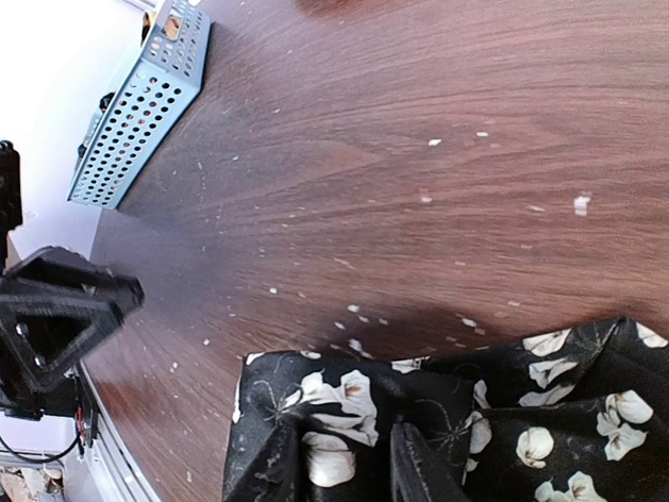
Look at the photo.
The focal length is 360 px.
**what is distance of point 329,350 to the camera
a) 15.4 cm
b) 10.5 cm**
a

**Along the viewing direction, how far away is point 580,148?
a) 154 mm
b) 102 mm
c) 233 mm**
b

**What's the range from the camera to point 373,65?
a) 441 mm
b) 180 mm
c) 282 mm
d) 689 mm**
b

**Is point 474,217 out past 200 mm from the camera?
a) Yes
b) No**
b

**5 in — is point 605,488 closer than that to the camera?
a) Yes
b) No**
a

